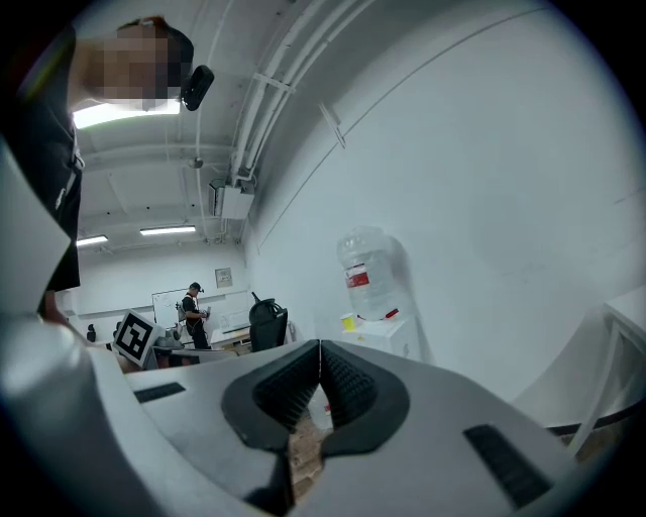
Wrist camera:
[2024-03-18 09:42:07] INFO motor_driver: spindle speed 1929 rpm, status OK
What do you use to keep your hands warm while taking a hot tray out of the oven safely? Oven mitts
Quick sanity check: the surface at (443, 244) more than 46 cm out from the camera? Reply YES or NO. YES.
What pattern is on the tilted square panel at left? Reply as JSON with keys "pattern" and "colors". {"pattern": "blocky square marker", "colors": ["black", "white"]}
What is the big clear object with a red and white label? A large water bottle
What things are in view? In view are a black-tipped gripper, two people, a large water bottle on a white dispenser, a yellow cup, a black chair, a black-and-white marker, ceiling lights and pipes.
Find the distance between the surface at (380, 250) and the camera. 71.2 cm.
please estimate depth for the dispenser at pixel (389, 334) 56.9 cm.
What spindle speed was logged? The logged spindle speed was 1929 rpm.
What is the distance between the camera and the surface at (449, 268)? 58.1 cm.
